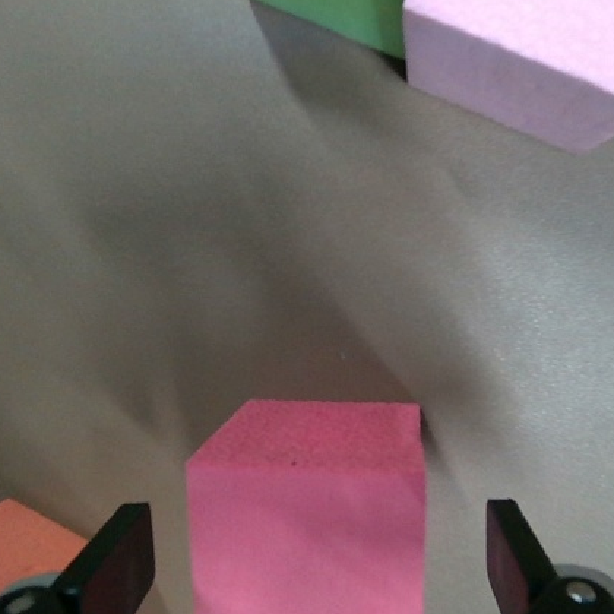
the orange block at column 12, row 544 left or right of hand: left
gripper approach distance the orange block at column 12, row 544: 1.0 inches
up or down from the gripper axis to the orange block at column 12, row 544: down
